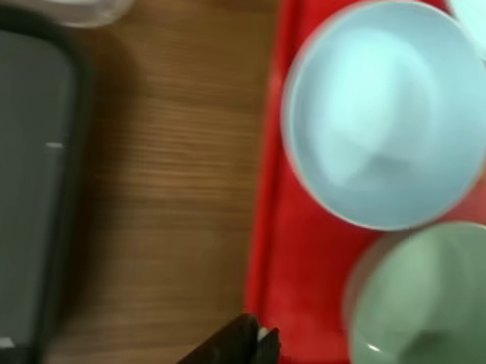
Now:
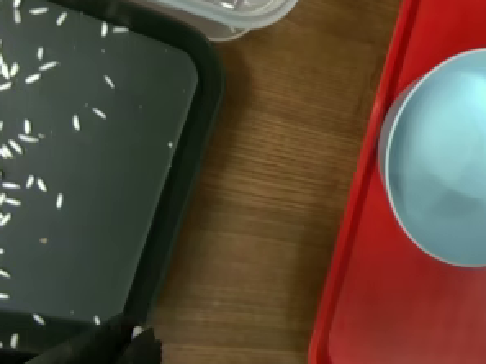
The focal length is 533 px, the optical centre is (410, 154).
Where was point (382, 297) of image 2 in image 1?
[316, 273]
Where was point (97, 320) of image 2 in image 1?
[5, 342]
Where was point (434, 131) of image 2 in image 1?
[345, 96]
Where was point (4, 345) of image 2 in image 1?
out of view
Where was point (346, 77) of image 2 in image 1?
[240, 51]
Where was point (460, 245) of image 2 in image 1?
[386, 209]
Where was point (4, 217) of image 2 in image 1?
out of view
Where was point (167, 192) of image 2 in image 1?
[60, 196]
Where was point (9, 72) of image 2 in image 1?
out of view
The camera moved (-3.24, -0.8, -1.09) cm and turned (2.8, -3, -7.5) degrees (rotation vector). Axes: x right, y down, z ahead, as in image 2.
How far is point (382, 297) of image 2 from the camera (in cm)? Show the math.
Match in image 1: (316, 273)
Lens distortion: small
Corrected for the turn = (316, 273) rotated by (-2.8, 3, 7.5) degrees = (327, 288)
Shift in x = 327 − 382 = -55 px
Pixels from centre = 327 − 410 = -83 px
Depth = (focal length × move right − pixels from centre × move ahead) / shift = (533 × (-3.24) − (-83) × (-1.09)) / (-55) = (-1726.92 − 90.47) / (-55) = -1817.39 / (-55) = 33.0 cm
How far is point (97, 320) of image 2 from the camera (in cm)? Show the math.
Match in image 1: (5, 342)
Lens distortion: too large to triangulate
Estimated depth ≈ 26.7 cm
